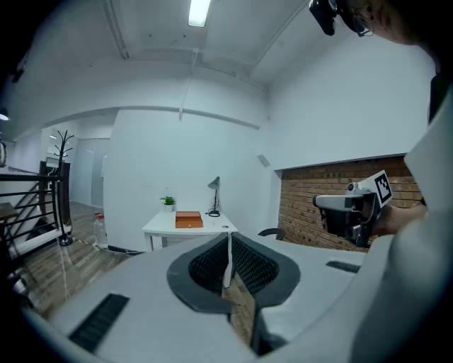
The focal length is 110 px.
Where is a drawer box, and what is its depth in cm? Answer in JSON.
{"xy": [186, 222], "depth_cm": 85.1}
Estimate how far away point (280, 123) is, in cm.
147.4
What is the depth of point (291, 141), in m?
1.279
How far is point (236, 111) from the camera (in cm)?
153.6
